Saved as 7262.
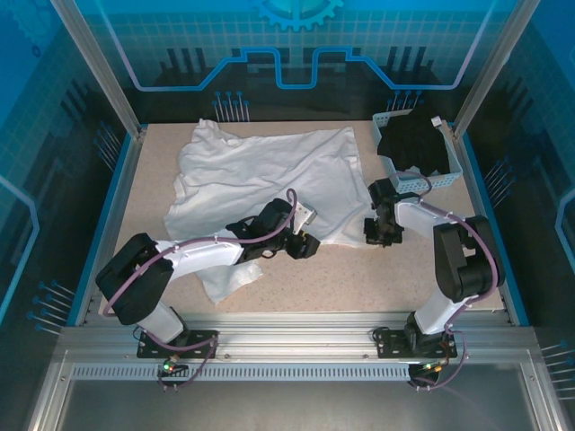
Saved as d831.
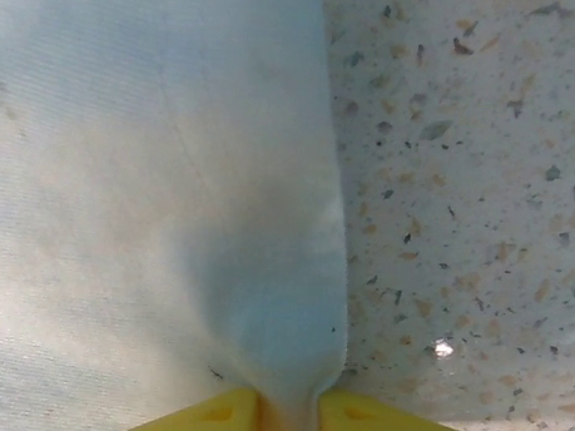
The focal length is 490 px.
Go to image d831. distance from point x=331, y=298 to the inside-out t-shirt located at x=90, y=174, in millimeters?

approximately 44 millimetres

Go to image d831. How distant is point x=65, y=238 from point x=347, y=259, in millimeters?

approximately 48 millimetres

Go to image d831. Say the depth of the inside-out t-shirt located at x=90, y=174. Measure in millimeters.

approximately 78 millimetres

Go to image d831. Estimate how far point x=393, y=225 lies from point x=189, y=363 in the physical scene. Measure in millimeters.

approximately 44 millimetres

